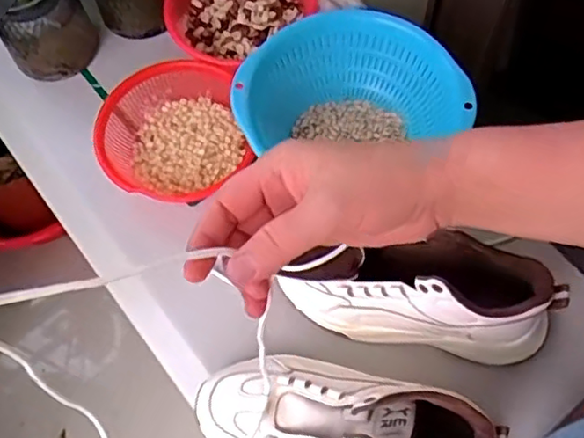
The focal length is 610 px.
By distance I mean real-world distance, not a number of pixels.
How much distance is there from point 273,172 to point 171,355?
0.381 meters

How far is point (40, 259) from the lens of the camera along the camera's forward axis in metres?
1.439

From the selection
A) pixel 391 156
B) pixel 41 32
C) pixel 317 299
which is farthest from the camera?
pixel 41 32

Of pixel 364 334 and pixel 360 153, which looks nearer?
pixel 360 153

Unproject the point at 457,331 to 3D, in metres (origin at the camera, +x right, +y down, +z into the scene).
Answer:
(0.152, 0.103, 0.561)

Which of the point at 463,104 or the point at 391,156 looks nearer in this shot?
the point at 391,156

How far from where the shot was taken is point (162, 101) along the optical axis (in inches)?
28.59

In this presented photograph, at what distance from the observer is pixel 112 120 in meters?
0.709

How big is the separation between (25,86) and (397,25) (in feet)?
1.503

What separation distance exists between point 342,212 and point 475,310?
272 millimetres

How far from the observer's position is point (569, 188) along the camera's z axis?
0.304 meters

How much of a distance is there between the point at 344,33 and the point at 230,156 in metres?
0.190

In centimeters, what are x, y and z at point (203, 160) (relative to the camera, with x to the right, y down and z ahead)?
(-10.0, -6.6, 69.2)

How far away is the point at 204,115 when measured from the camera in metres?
0.720

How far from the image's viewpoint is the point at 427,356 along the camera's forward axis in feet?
1.996

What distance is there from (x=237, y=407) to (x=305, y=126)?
0.329 meters

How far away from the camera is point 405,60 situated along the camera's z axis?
27.50 inches

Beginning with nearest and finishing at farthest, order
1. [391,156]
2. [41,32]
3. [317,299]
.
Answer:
[391,156] < [317,299] < [41,32]

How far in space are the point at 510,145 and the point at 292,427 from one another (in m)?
0.329

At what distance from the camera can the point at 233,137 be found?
27.67 inches

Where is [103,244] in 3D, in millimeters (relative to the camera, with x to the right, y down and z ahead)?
(-207, 27, 672)

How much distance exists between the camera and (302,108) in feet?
2.420

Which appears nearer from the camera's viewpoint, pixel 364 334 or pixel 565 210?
pixel 565 210
